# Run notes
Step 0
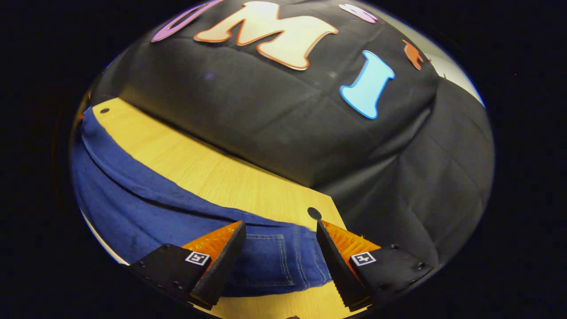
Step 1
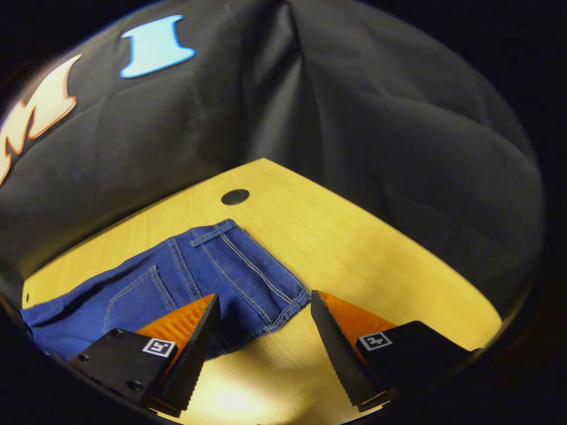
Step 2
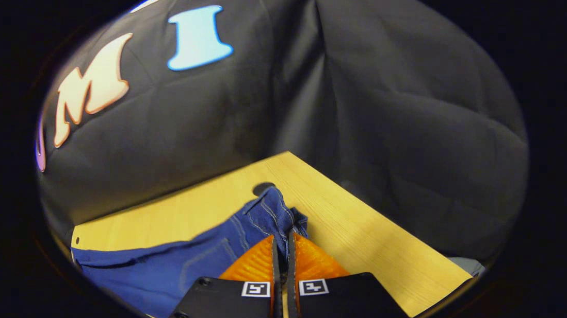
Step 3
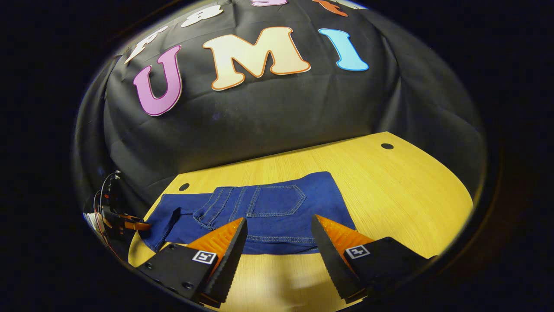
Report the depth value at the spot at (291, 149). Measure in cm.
57.1 cm
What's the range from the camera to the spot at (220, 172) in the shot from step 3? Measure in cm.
53.7 cm
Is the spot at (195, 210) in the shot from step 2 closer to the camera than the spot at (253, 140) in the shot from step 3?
yep
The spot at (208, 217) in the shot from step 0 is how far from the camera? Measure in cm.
21.3 cm
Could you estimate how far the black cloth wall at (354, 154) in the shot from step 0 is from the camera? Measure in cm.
49.3 cm
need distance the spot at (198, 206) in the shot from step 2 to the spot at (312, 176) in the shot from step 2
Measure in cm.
29.4 cm
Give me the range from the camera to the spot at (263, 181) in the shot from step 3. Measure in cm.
42.9 cm
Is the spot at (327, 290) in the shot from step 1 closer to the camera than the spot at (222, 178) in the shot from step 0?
yep
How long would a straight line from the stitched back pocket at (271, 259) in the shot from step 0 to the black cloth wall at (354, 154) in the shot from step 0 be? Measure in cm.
47.8 cm
